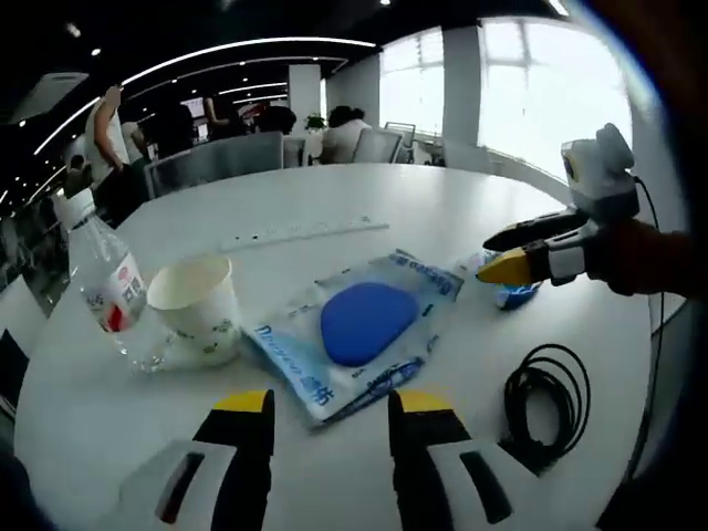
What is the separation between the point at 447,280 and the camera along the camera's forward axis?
253 millimetres

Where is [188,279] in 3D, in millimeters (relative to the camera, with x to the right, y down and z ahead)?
(-145, 1, 180)

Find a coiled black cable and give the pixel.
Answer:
(548,404)

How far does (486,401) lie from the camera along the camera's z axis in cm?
14.9

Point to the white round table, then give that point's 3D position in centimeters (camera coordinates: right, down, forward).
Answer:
(443, 199), at (21.7, -17.8, 47.7)

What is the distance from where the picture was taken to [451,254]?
0.308 m

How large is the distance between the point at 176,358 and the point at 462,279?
0.339m

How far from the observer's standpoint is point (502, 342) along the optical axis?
191mm

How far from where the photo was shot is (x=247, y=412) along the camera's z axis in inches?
3.09

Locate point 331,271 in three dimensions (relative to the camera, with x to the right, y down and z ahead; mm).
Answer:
(-19, -8, 290)

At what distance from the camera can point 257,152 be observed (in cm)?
89.0

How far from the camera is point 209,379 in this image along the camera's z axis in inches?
6.93

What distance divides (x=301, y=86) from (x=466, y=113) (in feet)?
12.671

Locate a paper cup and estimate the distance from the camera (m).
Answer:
(197, 308), 0.142 m

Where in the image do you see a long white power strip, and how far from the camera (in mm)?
(304,232), 374 mm

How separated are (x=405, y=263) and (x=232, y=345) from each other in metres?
0.208

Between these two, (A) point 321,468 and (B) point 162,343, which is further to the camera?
(B) point 162,343

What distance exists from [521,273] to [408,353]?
0.400 ft

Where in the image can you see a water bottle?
[105,282]

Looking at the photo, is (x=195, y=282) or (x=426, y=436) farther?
(x=195, y=282)

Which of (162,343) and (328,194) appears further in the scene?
(328,194)

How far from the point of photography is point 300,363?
0.569 feet

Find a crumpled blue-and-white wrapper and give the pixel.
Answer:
(511,290)
